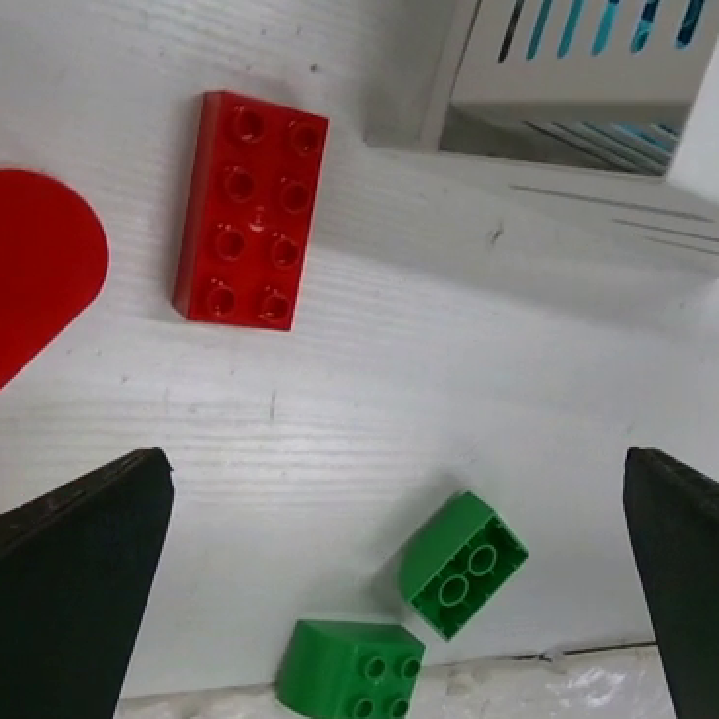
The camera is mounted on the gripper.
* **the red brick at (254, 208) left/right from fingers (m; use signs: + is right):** -0.041
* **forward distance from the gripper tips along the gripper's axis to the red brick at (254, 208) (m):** 0.091
